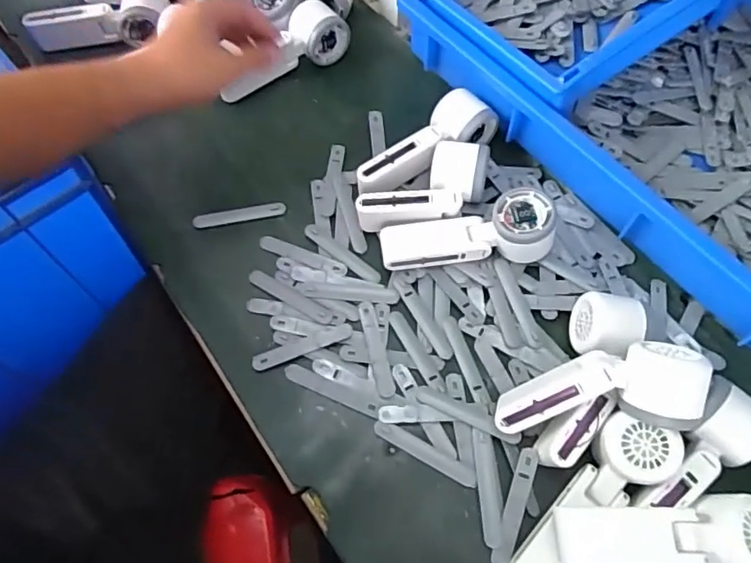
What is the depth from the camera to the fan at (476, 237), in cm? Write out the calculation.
Edge pixels: (379, 233), (555, 224)
True span parallel to the image plane ≈ 17.7 cm
Apparent span = √((555 − 379)² + (233 − 224)²) = 176 px
Focal length ≈ 540 px
Depth = focal length × true span ÷ apparent span = 540 × 17.7 ÷ 176 = 54.3 cm
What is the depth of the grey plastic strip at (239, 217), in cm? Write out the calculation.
Edge pixels: (192, 223), (286, 208)
True span parallel to the image plane ≈ 10.2 cm
Apparent span = √((286 − 192)² + (223 − 208)²) = 95 px
Depth = focal length × true span ÷ apparent span = 540 × 10.2 ÷ 95 = 58.0 cm
